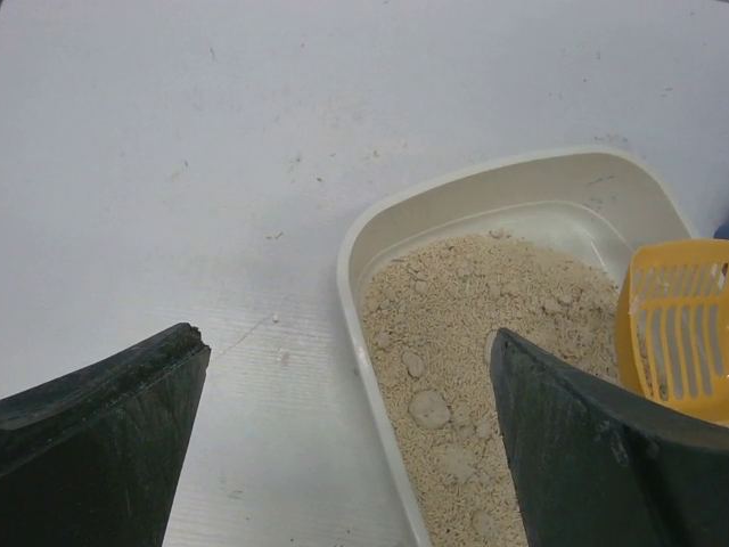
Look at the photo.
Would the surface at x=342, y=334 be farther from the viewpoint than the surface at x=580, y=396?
Yes.
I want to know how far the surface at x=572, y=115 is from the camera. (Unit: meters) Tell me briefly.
0.48 m.
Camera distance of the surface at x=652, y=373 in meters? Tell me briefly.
The surface at x=652, y=373 sits about 0.29 m away.
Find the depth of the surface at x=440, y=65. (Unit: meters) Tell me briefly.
The surface at x=440, y=65 sits about 0.48 m away.
